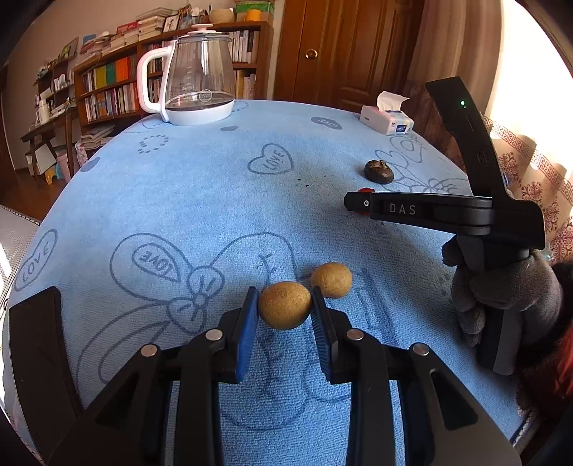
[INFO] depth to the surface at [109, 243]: 6 in
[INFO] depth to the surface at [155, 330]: 4 in
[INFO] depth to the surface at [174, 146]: 11 in
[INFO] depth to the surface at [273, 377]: 4 in
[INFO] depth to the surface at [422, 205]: 4 in
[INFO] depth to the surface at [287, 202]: 9 in
